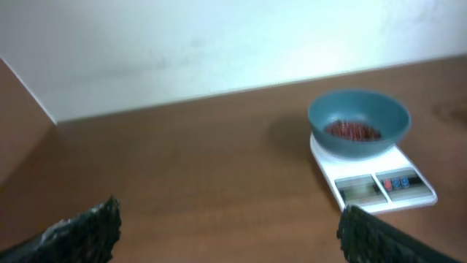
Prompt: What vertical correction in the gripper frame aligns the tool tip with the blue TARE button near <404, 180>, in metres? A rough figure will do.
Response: 0.18 metres down

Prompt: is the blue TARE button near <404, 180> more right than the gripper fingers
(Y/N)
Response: Y

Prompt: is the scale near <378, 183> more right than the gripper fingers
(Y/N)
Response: Y

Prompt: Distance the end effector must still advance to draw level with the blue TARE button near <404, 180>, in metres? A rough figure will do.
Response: 0.25 metres

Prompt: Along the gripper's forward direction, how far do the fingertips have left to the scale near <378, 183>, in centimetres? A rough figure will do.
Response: 25 centimetres

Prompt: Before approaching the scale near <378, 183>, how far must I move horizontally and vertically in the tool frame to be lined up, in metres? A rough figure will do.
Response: 0.25 metres right, 0.18 metres down

